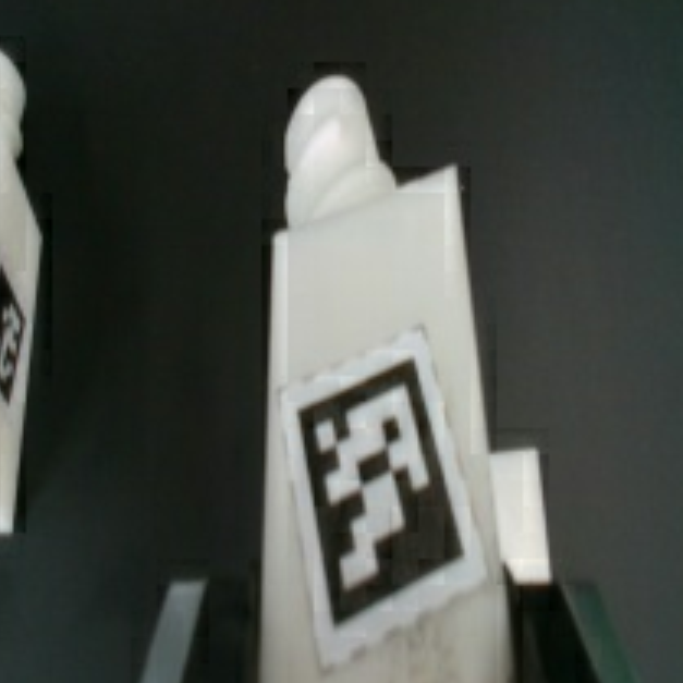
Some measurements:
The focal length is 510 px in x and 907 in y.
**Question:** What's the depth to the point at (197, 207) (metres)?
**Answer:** 0.203m.

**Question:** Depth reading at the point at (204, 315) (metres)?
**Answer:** 0.196m.

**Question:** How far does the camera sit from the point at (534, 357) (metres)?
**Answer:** 0.205m.

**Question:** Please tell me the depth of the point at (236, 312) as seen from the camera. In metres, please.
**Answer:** 0.198m.

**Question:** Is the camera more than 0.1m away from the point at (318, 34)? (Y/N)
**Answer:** Y.

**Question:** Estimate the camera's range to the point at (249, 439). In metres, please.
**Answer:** 0.191m.

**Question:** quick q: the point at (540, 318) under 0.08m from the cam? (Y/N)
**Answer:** N.

